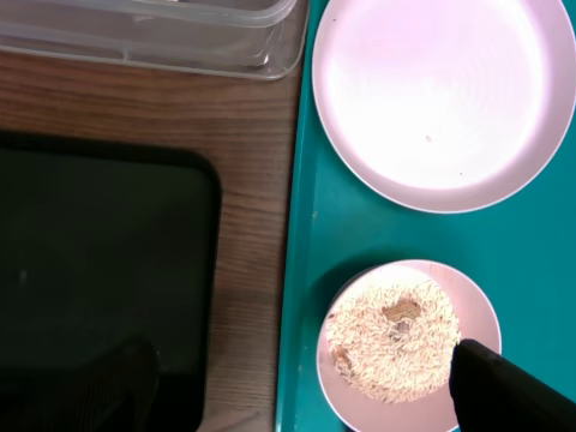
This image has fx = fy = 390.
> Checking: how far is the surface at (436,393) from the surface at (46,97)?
Best guess: 33.4 cm.
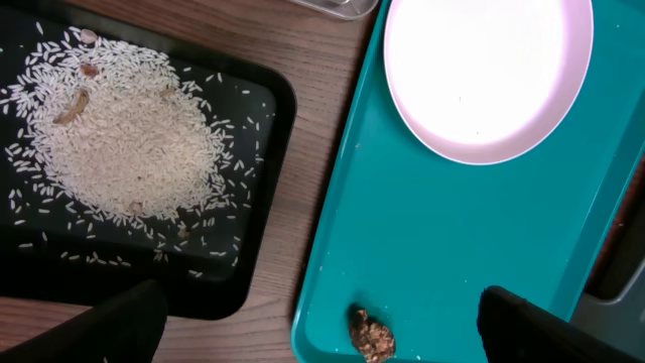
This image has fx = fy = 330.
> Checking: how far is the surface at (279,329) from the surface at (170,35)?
Best guess: 25.9 cm.
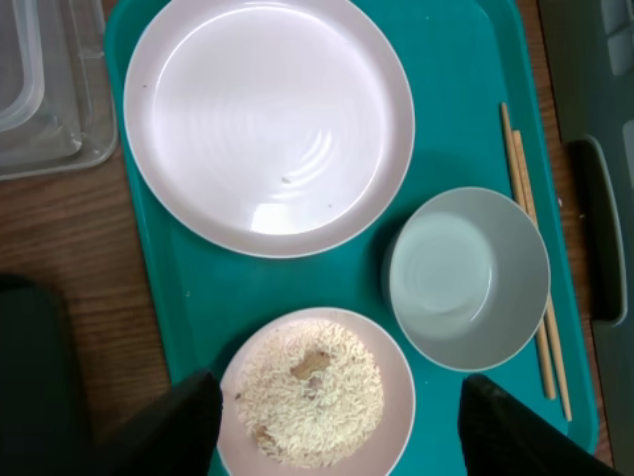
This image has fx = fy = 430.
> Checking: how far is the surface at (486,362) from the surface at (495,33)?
Best guess: 25.6 cm.
